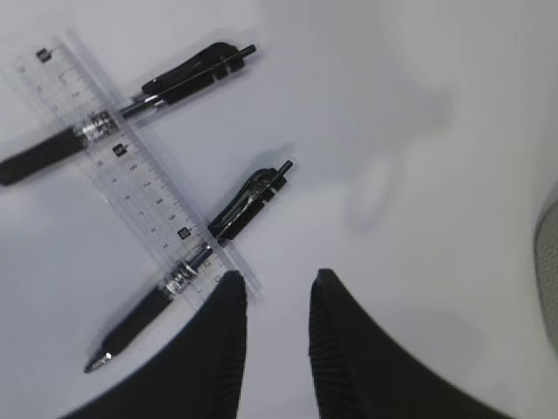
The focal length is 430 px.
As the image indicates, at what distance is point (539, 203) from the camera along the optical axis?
0.912 feet

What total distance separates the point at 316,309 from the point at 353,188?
142 mm

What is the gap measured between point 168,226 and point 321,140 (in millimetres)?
92

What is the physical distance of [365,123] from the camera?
0.237 metres

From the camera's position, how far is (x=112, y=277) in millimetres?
214

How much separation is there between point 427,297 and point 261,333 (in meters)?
0.105

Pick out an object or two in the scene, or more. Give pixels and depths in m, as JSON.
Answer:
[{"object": "ruler", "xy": [131, 157], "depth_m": 0.198}]

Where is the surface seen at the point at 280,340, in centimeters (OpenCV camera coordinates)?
(0.0, 8.4, 24.4)

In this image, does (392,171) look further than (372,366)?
Yes

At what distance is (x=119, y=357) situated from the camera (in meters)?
0.222

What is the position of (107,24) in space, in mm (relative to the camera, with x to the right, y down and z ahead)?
(-79, -77, 198)

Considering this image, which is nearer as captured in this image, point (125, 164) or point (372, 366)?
point (372, 366)

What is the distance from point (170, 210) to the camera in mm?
206

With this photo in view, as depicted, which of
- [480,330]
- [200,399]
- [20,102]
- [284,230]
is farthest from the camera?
[480,330]

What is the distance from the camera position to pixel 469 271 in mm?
271

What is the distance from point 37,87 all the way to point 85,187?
0.159ft

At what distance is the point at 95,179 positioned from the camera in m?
0.198

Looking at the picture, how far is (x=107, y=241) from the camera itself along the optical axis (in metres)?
0.211
